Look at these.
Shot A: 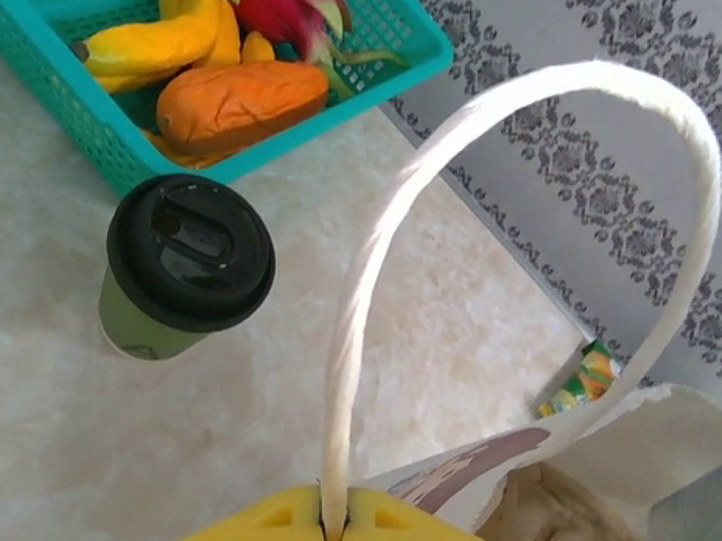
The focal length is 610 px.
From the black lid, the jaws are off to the right as seen in the photo.
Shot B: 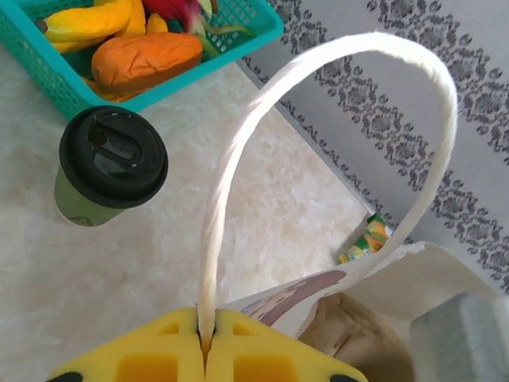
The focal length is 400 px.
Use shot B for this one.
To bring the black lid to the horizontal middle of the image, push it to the right.
